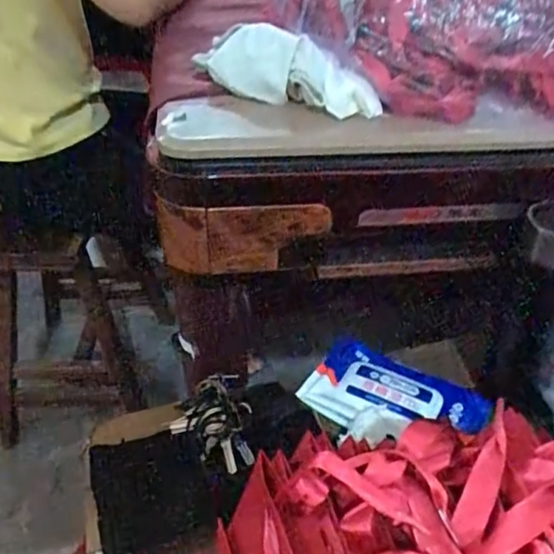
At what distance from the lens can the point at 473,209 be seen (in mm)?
475

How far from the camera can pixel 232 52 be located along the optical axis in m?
0.452

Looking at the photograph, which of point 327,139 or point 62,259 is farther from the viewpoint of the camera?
point 62,259

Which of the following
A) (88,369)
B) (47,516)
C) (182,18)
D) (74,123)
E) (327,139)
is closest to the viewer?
(327,139)

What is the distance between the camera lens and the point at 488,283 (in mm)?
518

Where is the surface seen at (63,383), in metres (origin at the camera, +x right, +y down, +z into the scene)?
(-0.407, 0.204, 1.083)

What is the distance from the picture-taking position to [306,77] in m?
0.453

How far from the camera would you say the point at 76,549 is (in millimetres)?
906

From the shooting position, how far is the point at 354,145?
44.8cm

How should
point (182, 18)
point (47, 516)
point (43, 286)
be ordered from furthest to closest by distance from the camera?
1. point (43, 286)
2. point (47, 516)
3. point (182, 18)

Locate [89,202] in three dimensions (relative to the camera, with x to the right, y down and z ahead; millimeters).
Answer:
(-334, -132, 1010)

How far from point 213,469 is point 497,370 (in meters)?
0.284

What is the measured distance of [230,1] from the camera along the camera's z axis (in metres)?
0.757

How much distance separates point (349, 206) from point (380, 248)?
0.058m

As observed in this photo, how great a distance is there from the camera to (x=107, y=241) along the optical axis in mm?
1114

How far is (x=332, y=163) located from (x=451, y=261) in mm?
149

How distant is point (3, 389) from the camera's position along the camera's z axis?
3.594ft

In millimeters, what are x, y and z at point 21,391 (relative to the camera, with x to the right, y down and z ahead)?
(-489, 220, 1087)

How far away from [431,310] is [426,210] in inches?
4.33

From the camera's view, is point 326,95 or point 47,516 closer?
point 326,95

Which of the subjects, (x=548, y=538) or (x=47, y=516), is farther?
(x=47, y=516)

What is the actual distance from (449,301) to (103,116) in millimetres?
547

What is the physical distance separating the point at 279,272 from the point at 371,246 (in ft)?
0.280
